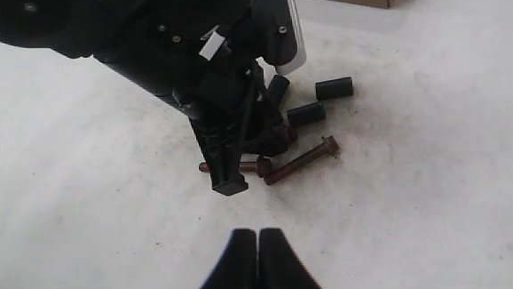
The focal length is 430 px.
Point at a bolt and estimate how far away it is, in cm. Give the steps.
Position in the image: (328, 148)
Endpoints: (269, 174), (337, 142)
Size in pixels = sqrt((337 - 269)^2 + (174 - 142)^2) = 75 px
True size: about 6.8 cm
Depth = focal length * true size / size in pixels = 430 * 6.8 / 75 = 39.0 cm
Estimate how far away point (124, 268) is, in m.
0.418
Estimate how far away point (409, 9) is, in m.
0.427
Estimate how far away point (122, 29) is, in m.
0.246
